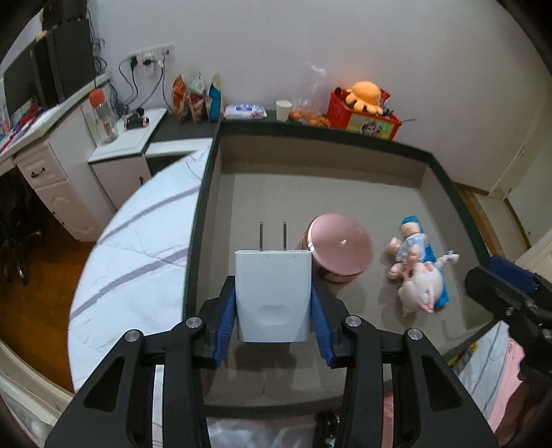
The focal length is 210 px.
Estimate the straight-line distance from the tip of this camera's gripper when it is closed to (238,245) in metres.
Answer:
0.057

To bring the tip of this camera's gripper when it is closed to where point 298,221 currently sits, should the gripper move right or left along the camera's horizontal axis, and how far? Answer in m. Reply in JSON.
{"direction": "right", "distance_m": 0.026}

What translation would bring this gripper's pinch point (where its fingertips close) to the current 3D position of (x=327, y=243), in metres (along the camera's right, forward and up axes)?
(0.034, -0.005, 0.025)

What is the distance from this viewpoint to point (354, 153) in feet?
0.751

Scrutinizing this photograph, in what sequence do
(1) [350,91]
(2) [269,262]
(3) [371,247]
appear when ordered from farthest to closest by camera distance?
(1) [350,91] → (3) [371,247] → (2) [269,262]

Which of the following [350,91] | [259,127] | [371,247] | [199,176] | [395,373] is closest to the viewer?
[395,373]

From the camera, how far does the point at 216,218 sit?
19.0 cm

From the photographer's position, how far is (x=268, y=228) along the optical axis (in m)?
0.191

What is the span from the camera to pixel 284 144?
21.7cm

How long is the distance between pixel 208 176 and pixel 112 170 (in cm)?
87.6

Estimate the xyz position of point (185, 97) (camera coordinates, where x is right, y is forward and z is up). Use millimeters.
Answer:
(-380, 764, 579)

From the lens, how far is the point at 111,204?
88.2 centimetres

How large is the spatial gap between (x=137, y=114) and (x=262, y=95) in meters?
0.620

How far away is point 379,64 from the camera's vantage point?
74.1 cm

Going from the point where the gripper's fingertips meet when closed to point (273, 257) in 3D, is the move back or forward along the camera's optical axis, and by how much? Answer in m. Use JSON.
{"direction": "back", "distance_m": 0.026}

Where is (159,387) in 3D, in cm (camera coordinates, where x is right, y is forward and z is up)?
(-7.9, 10.2, -11.3)

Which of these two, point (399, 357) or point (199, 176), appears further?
point (199, 176)

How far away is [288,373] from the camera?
12.4 centimetres

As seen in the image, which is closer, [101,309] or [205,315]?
[205,315]

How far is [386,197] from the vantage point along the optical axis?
0.234 metres

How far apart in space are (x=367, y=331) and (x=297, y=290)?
42mm

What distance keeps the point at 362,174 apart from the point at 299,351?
21.7 centimetres

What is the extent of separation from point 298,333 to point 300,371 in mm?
55

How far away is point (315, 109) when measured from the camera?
3.002 feet

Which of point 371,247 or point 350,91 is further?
point 350,91

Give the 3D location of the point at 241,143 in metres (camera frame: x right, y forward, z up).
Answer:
(-0.031, 0.211, 0.089)

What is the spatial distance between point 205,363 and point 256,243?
0.123 meters
